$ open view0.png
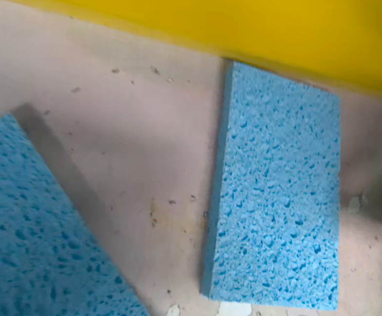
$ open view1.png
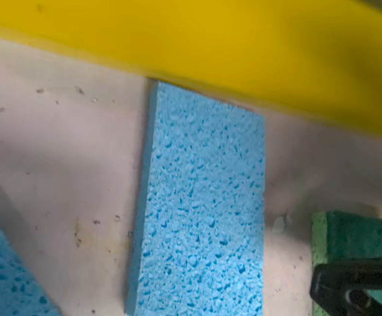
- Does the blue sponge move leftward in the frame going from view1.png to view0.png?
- No.
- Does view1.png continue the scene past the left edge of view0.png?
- No.
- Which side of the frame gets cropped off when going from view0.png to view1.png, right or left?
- Left.
